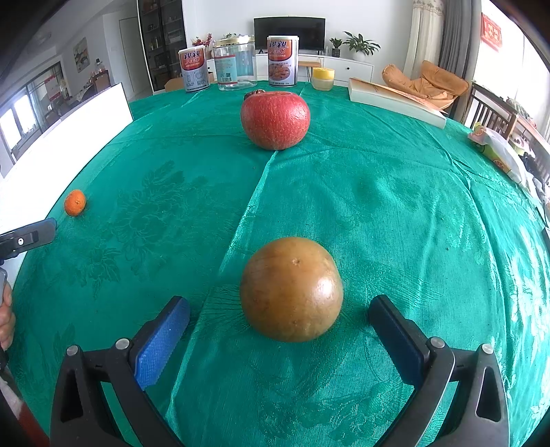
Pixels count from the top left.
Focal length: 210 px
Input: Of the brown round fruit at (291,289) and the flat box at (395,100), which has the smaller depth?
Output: brown round fruit
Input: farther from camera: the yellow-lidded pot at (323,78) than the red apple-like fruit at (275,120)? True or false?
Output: true
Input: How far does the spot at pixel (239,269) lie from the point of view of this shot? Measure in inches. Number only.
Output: 5.0
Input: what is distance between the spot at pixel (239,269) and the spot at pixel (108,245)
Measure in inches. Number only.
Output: 4.8
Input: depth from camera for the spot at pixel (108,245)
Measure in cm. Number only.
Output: 13.8
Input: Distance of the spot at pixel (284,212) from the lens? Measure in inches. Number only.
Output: 6.0
